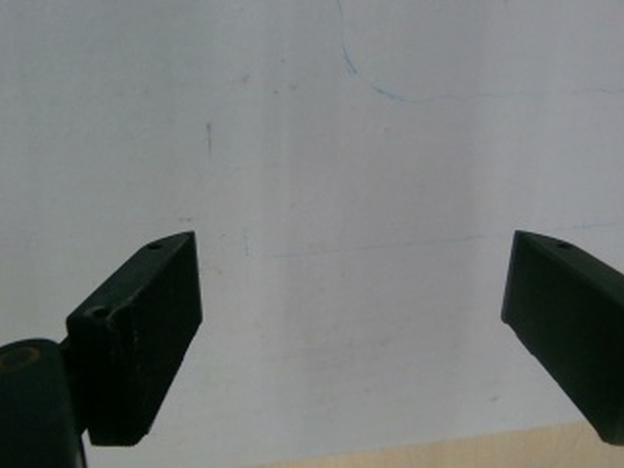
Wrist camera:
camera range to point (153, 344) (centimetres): 7.6
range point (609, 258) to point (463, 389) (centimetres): 11.3
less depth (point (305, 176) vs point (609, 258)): point (305, 176)
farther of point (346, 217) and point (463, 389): point (463, 389)
